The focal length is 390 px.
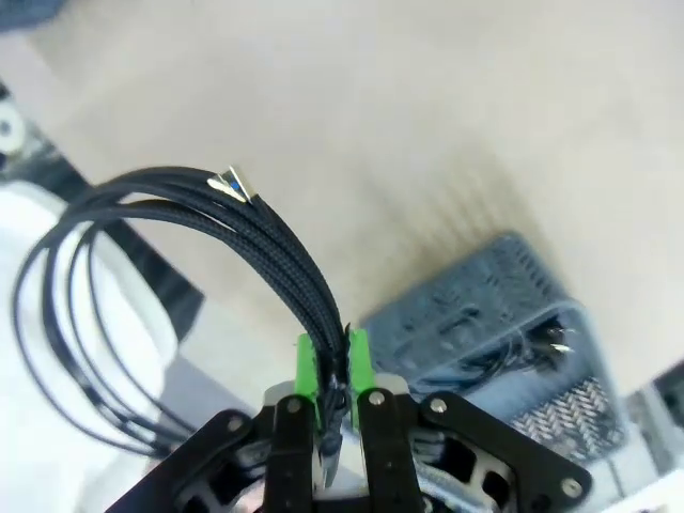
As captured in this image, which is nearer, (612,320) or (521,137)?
(521,137)

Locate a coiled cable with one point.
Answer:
(258,229)

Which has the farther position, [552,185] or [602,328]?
[602,328]

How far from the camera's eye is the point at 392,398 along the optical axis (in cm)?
10.5

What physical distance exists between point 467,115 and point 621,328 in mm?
342

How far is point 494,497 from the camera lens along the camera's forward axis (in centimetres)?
8.4

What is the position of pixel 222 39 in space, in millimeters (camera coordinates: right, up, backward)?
(-95, 176, -261)

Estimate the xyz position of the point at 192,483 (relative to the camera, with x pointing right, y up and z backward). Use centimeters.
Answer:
(-3.6, -5.4, -7.9)

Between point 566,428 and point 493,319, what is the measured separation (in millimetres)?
294

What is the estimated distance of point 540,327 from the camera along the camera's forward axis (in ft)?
1.152

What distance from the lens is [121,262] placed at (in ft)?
1.186

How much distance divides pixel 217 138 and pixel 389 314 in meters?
0.229

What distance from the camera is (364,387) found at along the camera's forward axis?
0.114m

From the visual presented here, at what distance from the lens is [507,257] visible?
312 millimetres

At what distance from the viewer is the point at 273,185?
330mm

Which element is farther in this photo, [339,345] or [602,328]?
[602,328]

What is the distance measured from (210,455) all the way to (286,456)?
0.021 m

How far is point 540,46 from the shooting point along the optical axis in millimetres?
247
